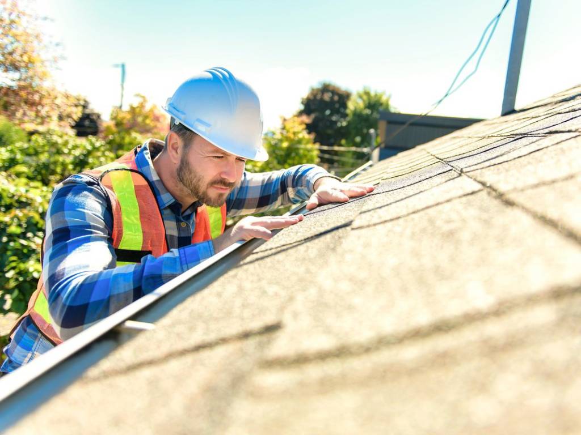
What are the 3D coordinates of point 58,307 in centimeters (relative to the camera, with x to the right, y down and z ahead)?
(-86, 34, 152)

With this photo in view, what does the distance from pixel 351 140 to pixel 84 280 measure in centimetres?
3525

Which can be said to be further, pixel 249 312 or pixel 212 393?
pixel 249 312

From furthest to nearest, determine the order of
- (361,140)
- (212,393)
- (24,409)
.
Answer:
(361,140) → (24,409) → (212,393)

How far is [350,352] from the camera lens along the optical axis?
0.53 metres

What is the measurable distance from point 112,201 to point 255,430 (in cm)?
185

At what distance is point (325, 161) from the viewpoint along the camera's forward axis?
94.3ft

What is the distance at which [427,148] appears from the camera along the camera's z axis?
4.27m

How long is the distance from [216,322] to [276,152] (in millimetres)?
12105

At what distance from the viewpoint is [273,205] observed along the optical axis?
3645 millimetres

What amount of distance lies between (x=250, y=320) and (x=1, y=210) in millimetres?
4685

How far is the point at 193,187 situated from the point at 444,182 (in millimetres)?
1635

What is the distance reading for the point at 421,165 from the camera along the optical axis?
101 inches

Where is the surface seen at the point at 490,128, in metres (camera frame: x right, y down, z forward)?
(1.67, -0.74, 3.41)

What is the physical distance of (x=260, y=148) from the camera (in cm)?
275

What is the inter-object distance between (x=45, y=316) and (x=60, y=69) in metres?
17.7

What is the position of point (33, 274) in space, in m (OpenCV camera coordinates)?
(-2.40, 0.54, 3.83)

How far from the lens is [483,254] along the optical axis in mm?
673

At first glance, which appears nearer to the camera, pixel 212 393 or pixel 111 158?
pixel 212 393

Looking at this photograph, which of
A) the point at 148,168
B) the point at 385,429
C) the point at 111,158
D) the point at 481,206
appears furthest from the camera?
the point at 111,158

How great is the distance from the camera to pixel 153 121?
59.5 ft

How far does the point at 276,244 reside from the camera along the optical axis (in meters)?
1.25

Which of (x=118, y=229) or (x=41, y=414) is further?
(x=118, y=229)
